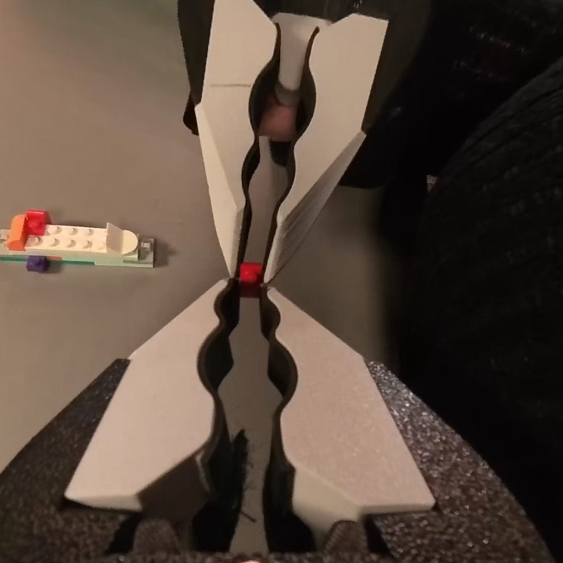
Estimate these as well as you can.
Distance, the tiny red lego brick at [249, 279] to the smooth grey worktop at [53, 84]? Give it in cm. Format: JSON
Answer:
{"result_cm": 23.7}
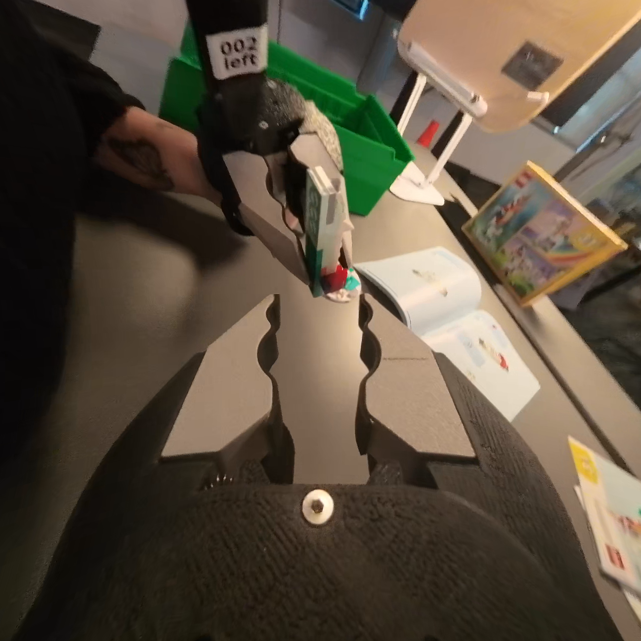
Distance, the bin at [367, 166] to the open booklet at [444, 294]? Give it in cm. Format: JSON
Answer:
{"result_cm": 19.2}
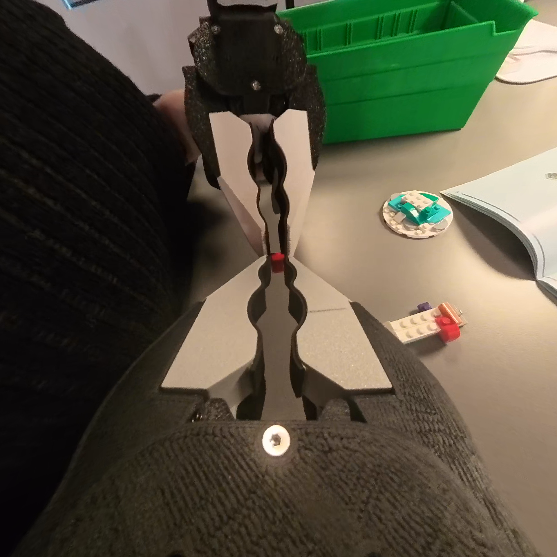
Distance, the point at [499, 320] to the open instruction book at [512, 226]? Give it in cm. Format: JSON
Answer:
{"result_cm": 8.0}
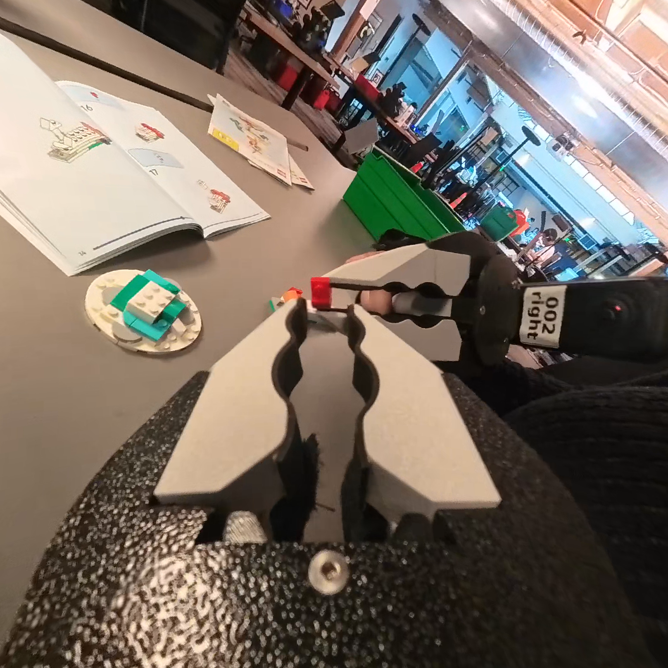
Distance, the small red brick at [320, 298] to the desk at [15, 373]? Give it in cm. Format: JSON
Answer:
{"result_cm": 13.7}
